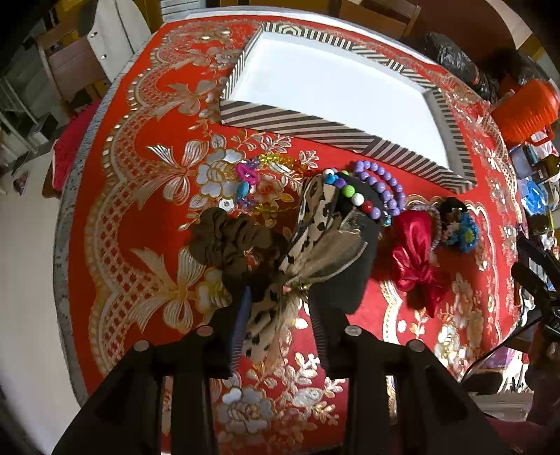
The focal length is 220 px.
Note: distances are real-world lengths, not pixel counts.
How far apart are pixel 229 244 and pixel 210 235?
0.016m

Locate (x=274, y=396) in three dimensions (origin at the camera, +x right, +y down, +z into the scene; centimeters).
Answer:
(-0.5, 13.3, 14.1)

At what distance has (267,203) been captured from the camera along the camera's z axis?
17.9 centimetres

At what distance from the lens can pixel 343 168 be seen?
0.201 m

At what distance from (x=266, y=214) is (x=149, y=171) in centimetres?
11.9

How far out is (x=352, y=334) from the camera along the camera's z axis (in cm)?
7.5

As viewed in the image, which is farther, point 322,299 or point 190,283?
point 190,283

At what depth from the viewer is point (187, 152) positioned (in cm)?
17.8

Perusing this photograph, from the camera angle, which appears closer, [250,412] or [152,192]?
[250,412]

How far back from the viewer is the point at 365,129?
8.59 inches

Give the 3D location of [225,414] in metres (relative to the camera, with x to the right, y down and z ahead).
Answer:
(-0.046, 0.151, 0.130)

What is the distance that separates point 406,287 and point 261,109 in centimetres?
19.9

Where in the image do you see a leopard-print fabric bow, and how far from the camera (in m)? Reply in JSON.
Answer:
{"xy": [315, 238], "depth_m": 0.131}

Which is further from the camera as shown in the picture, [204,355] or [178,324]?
[178,324]

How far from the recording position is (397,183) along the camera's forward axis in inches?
8.30

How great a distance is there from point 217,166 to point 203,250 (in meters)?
0.078

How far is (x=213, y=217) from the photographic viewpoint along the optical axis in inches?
6.11

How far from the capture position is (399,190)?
7.87 inches

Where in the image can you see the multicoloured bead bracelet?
(354, 196)
